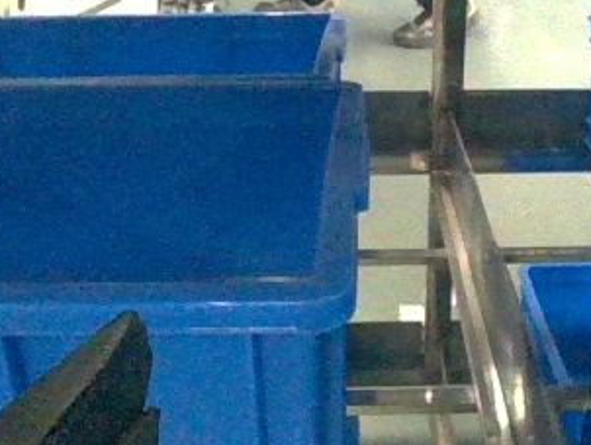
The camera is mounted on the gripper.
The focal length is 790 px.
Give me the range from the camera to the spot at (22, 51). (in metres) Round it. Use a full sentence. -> Seen from the camera, the spot at (22, 51) lies at a depth of 0.98 m.
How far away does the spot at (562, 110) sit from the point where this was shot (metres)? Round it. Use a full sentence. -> Seen from the camera, the spot at (562, 110) lies at a depth of 1.00 m.
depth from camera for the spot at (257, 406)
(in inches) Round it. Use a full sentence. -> The spot at (257, 406) has a depth from the camera of 14 in.
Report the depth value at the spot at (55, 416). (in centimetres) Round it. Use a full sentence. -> Seen from the camera, the spot at (55, 416) lies at a depth of 8 cm.
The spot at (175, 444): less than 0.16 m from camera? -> no
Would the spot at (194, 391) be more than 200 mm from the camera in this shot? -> yes
